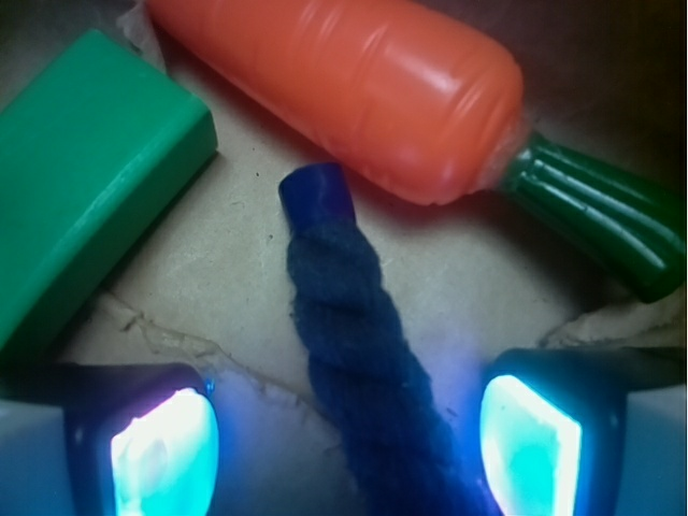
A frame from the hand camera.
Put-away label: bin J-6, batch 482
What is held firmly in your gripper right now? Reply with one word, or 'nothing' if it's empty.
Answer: Nothing
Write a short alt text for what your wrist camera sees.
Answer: Toy carrot, rope and block below a lit gripper
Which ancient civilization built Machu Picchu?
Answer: The Inca
Guess how far the orange toy carrot at [355, 87] is from the lens. Answer in millimetres.
Answer: 52 millimeters.
Give me the range from the camera to the green block at [87, 173]. Answer in millimetres.
Answer: 53 millimeters.
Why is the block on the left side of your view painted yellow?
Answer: The block on the left is green, not yellow.
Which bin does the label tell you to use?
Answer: Bin J-6
I need the actual distance from the orange toy carrot at [355, 87] to the green block at [87, 173], not the on-screen one. Answer in millimetres.
Answer: 43 millimeters.
